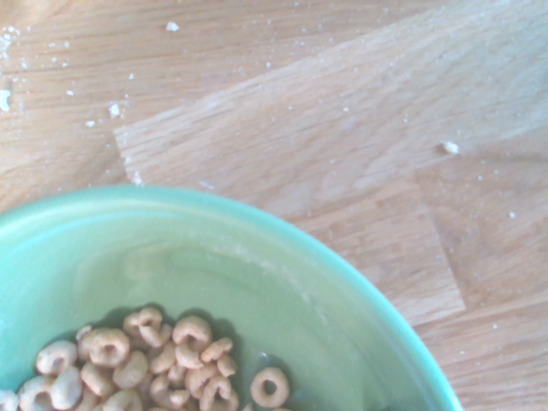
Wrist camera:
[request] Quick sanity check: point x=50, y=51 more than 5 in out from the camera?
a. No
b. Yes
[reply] b
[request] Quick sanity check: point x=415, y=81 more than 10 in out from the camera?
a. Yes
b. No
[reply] b
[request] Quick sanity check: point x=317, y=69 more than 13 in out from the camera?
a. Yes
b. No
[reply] b
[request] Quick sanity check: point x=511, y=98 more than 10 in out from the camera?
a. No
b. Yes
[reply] a
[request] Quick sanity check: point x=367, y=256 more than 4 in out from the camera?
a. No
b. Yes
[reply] b
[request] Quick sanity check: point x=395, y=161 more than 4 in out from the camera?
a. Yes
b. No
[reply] a
